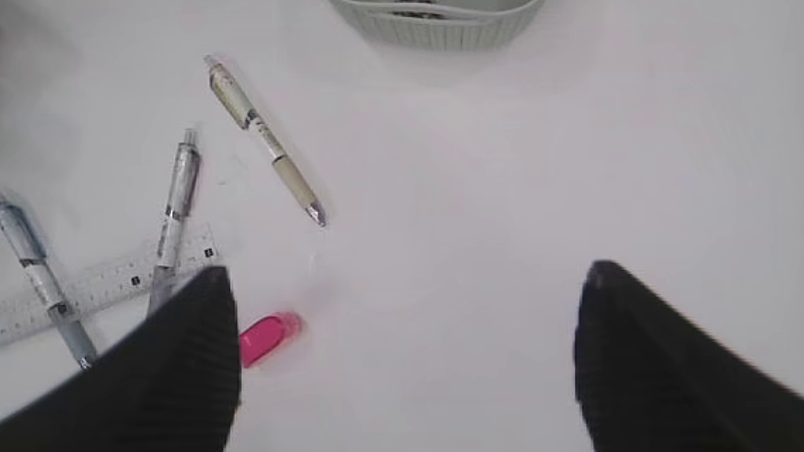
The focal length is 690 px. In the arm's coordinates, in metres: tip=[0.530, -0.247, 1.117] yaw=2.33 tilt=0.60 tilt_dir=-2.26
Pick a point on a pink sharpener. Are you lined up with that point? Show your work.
Pink sharpener: at (276, 328)
Spot straight below the gripper: (437, 261)
Error right in the picture ≈ -0.097 m
Error up in the picture ≈ -0.038 m
Picture right, in the arm's axes = (cos(yaw), sin(yaw)) = (cos(2.33), sin(2.33)) = (-0.688, 0.725)
Picture up, in the arm's axes = (-sin(yaw), cos(yaw)) = (-0.725, -0.688)
Move = error right · picture right + error up · picture up = -0.097 · (-0.688, 0.725) + (-0.038) · (-0.725, -0.688) = (0.094, -0.044) m
Goal = tip + move = (0.530, -0.247) + (0.094, -0.044) = (0.624, -0.291) m
Distance to move = √(0.094² + (-0.044)²) = 0.104 m
Lined up (within 0.02 m)? 0.104 ≥ 0.02, so no
